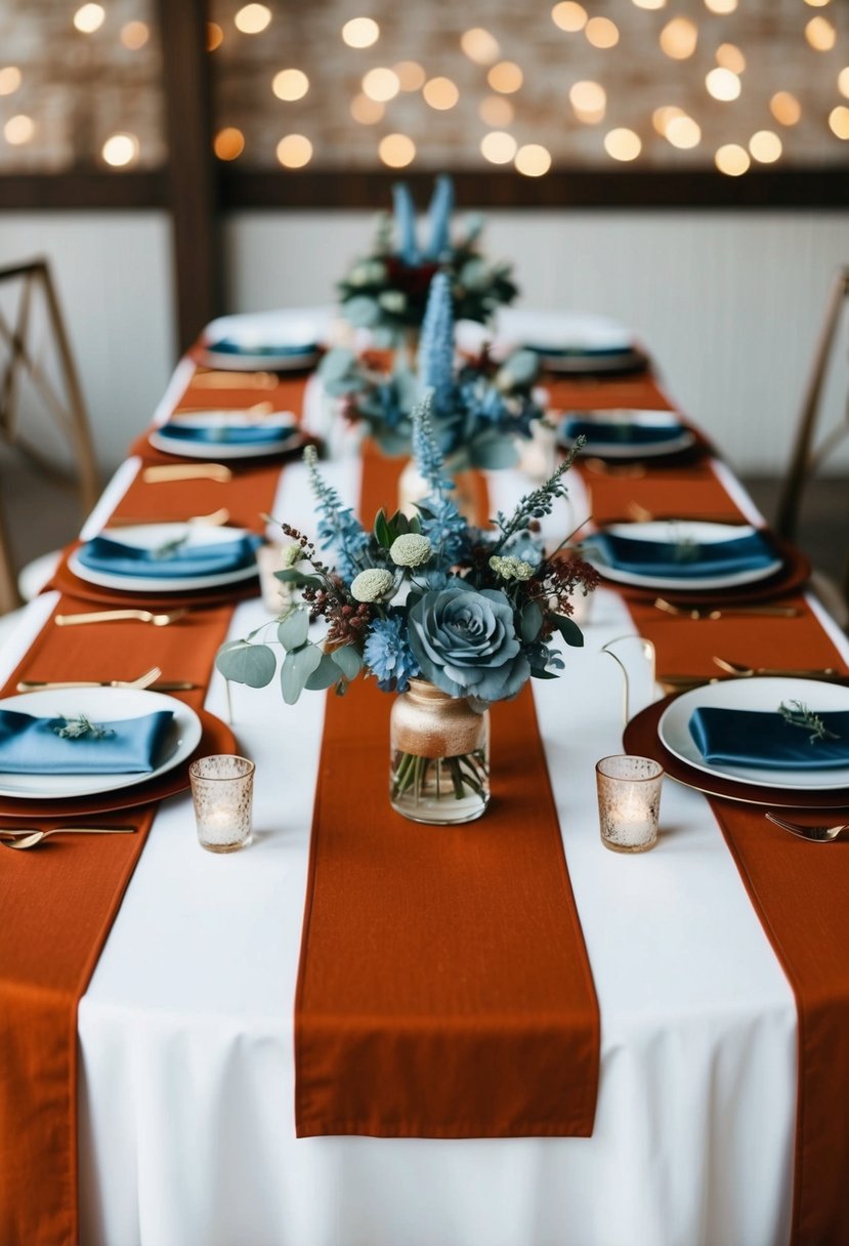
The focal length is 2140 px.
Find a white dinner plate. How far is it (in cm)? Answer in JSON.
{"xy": [681, 535], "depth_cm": 298.9}
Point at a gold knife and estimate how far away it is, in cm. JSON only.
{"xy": [104, 684], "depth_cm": 243.9}
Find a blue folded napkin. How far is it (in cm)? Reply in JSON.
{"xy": [681, 554], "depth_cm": 284.1}
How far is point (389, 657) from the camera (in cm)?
207.3
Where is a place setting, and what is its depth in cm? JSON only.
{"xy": [694, 563], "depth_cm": 282.1}
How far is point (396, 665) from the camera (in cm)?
207.5
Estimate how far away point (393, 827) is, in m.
2.209
